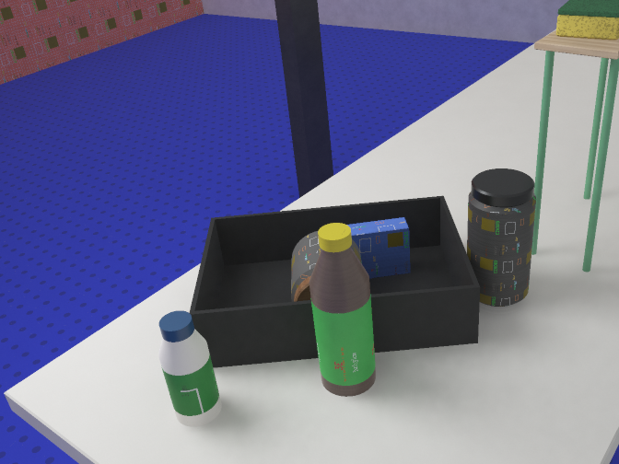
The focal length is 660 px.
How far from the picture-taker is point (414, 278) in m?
0.816

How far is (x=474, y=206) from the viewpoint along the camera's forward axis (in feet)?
2.312

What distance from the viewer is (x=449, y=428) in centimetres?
61.3

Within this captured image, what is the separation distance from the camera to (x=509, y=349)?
0.694m

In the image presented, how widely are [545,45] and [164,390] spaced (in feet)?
1.773

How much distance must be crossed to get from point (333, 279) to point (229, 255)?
0.308 metres

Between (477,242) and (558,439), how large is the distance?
0.737 ft

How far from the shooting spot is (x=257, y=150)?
2780 mm

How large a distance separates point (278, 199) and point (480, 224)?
171.0 centimetres

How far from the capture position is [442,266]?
83.1cm

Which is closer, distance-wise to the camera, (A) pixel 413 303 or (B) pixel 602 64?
(A) pixel 413 303

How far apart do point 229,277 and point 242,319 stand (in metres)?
0.180

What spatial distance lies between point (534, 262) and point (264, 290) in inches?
13.44

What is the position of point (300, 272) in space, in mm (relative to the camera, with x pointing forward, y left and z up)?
(723, 10, -45)

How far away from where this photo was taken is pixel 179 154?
2.829 m

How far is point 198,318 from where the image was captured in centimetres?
68.4

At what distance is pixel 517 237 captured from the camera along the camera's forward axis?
702mm

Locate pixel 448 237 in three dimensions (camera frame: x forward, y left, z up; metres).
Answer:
(0.805, -0.170, -0.006)

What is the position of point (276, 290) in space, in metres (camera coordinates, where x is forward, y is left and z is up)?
(0.825, 0.041, -0.073)
